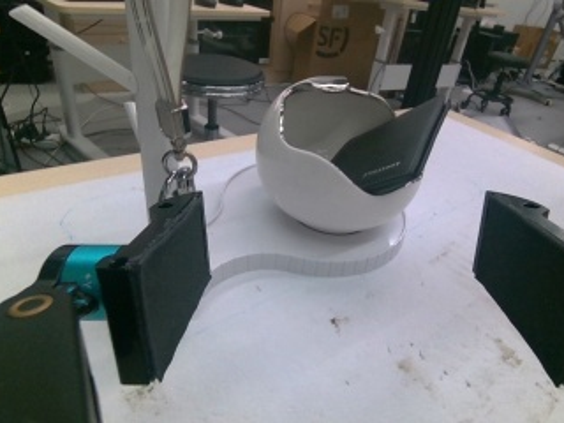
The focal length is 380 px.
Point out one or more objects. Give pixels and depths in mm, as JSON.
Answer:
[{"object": "black slab", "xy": [388, 147], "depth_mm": 279}, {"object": "white egg-shaped bowl", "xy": [323, 177], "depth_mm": 255}, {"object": "white post", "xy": [155, 87], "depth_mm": 192}, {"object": "metal clasp", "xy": [175, 166], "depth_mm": 216}]

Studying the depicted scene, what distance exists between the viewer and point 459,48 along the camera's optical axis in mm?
2565

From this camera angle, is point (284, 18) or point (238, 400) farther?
point (284, 18)

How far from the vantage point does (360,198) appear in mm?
259

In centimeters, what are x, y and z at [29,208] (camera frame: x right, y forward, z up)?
(-20.2, 32.0, 0.2)

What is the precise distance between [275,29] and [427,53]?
162.9 cm

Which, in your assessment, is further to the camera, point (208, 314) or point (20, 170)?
point (20, 170)

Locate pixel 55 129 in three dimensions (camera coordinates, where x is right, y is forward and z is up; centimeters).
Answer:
(-99.8, 175.7, 36.3)

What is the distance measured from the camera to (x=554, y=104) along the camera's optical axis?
3411mm

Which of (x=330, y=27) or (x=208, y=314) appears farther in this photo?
(x=330, y=27)

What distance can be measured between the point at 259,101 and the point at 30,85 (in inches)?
51.38

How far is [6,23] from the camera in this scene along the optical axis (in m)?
2.113

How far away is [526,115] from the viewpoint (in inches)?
118.24

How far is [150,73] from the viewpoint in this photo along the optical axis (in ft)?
0.621

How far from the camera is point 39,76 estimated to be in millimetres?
2285

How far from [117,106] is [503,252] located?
2354mm

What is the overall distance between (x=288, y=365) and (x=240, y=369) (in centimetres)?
2.7

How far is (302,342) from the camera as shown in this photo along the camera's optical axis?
0.777 ft
